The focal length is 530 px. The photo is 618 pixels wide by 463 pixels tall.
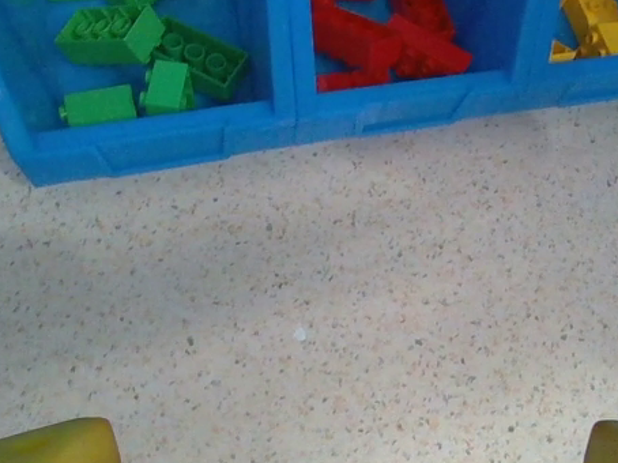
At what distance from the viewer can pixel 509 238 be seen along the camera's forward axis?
1.161 feet

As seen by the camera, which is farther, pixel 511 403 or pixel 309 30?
pixel 511 403

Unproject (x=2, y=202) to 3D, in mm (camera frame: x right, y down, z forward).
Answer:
(-186, -17, 332)

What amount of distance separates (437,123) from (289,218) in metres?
0.119

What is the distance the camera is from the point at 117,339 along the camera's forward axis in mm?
306

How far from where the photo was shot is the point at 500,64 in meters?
0.346

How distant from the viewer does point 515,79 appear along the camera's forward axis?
33.5 centimetres

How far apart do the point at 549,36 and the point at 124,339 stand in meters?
0.313

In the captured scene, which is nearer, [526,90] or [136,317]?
[136,317]

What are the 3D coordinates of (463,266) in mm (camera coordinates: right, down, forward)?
(102, 23, 343)

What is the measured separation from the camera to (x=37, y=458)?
7.5 cm

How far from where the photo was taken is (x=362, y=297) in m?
0.328

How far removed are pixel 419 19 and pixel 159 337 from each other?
28.7 cm

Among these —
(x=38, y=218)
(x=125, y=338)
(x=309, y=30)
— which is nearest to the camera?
(x=309, y=30)

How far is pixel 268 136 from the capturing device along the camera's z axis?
0.320 m

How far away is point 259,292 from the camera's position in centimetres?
32.4

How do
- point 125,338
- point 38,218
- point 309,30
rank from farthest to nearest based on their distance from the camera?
1. point 38,218
2. point 125,338
3. point 309,30

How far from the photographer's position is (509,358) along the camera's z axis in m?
0.320

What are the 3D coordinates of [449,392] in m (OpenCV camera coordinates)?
(0.084, 0.097, 0.309)

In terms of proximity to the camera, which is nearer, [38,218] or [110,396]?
[110,396]

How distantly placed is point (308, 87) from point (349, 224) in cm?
9.2

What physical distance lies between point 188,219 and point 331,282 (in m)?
0.098

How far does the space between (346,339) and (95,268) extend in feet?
0.508
